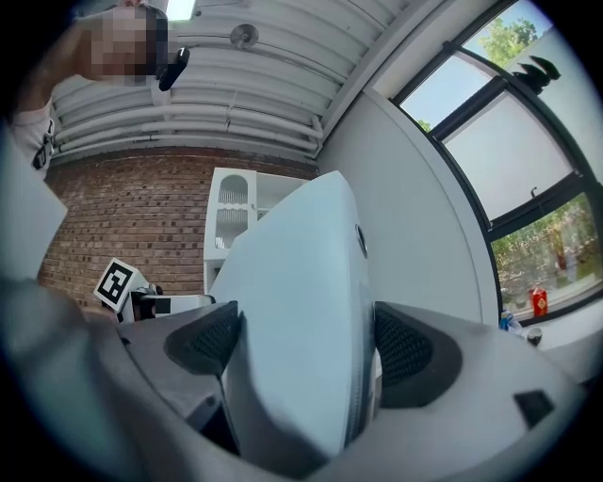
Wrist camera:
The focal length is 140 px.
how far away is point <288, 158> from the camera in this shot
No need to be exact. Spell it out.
One hundred seventy-three centimetres
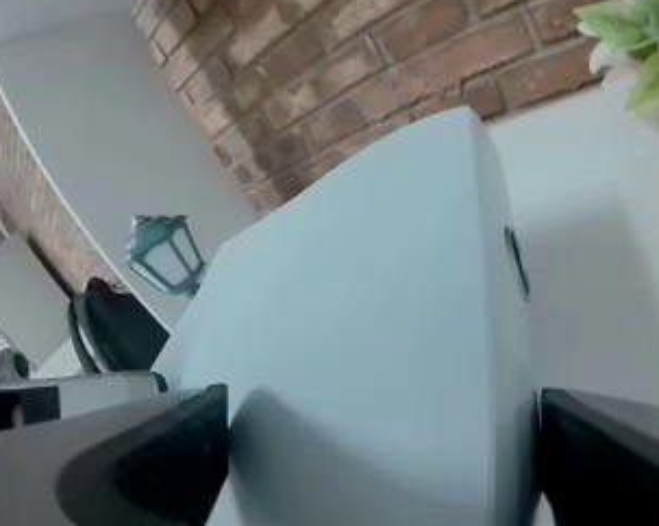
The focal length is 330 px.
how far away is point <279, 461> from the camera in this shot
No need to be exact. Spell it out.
Nine centimetres
